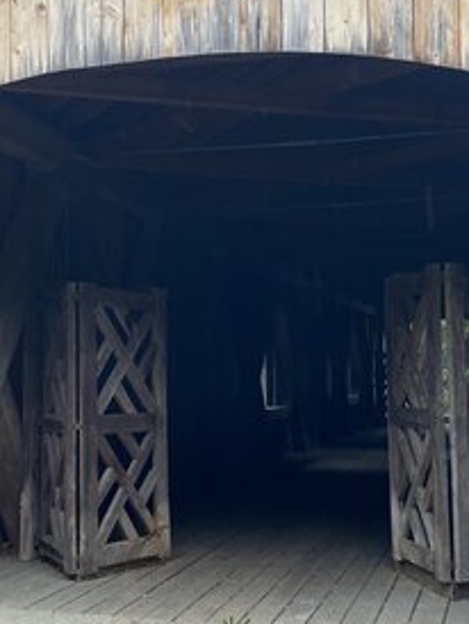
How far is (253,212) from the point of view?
1011 centimetres

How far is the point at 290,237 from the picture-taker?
39.9 feet

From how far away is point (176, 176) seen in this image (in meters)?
9.00

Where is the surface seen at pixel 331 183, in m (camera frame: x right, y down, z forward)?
(0.86, -1.14, 8.79)

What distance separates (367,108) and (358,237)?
516cm

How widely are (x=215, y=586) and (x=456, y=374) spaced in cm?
205

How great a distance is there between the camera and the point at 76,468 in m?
6.69

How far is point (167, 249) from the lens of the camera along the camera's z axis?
1091 cm

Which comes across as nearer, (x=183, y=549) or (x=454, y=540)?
(x=454, y=540)

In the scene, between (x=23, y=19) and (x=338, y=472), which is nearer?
(x=23, y=19)

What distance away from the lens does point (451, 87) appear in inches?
260

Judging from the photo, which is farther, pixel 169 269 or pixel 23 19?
pixel 169 269

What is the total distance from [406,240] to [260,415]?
10.7 feet

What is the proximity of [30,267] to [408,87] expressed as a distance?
2987 mm

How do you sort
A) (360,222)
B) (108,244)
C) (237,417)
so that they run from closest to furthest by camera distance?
1. (108,244)
2. (360,222)
3. (237,417)

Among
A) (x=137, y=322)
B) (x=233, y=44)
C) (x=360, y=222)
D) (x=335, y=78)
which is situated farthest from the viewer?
(x=360, y=222)

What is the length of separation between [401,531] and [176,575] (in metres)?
1.57

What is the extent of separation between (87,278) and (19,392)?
4.30ft

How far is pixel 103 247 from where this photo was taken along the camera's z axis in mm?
8799

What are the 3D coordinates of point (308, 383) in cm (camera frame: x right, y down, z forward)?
(118, 114, 1595)

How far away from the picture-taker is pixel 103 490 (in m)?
6.82

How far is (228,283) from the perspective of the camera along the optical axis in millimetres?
12659

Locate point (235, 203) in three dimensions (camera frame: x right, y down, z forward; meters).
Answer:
(0.01, -1.08, 9.84)
